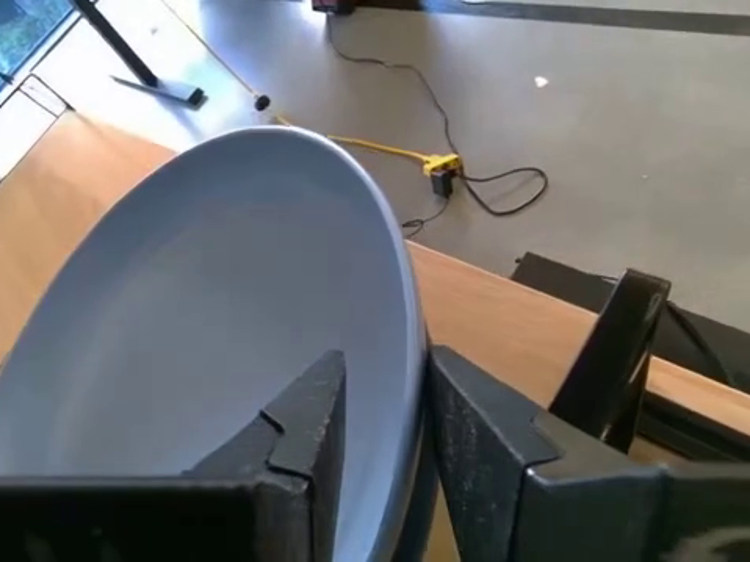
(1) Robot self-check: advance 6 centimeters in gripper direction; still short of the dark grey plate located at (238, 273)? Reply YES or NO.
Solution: YES.
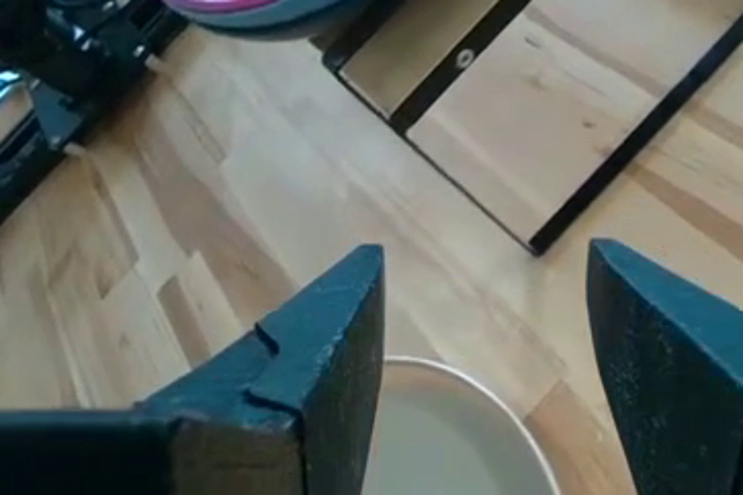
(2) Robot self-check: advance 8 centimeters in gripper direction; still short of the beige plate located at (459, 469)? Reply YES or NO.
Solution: YES.
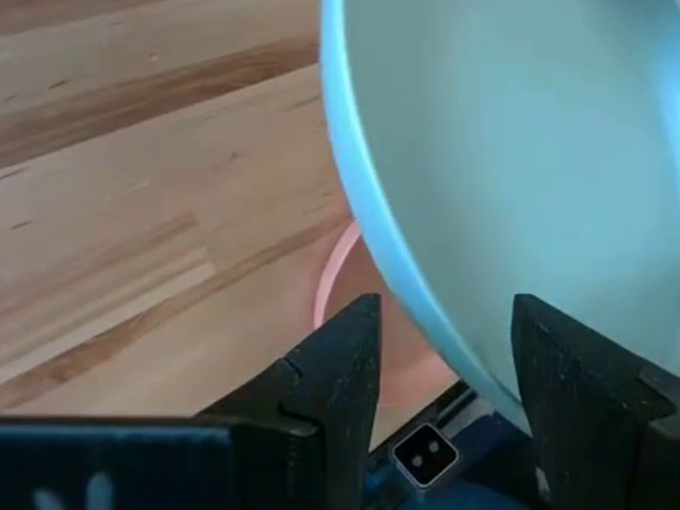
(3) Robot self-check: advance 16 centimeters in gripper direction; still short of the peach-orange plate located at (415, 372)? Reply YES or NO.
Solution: YES.
